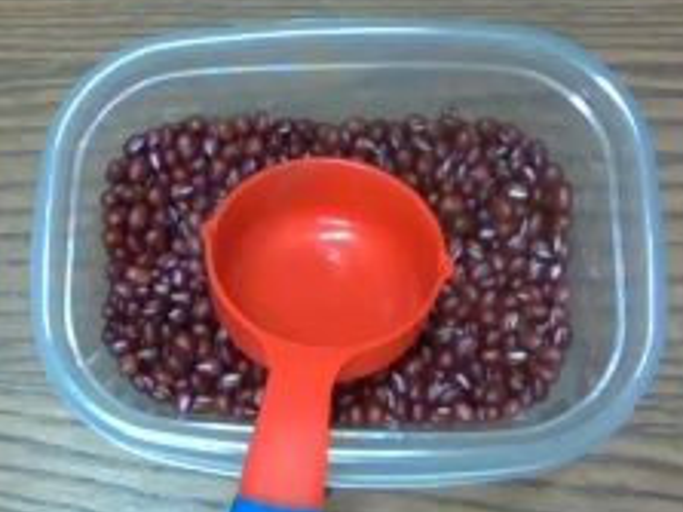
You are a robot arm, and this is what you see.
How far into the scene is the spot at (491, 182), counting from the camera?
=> approximately 30.8 centimetres
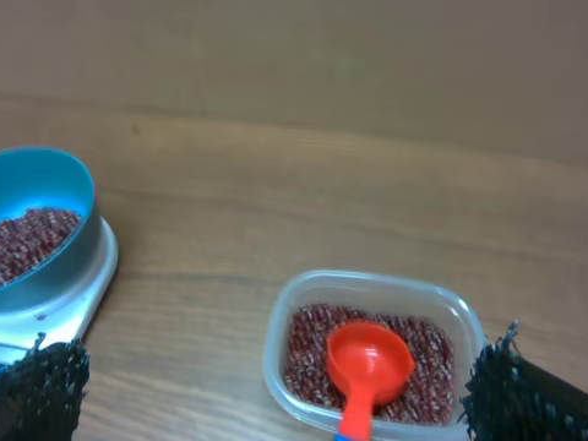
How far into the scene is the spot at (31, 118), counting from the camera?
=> approximately 60.0 centimetres
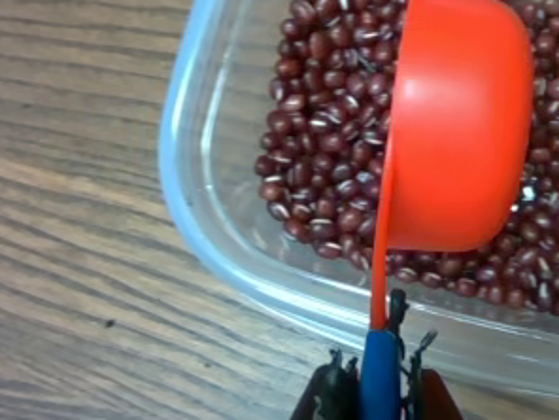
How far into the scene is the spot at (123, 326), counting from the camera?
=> approximately 23.0 centimetres
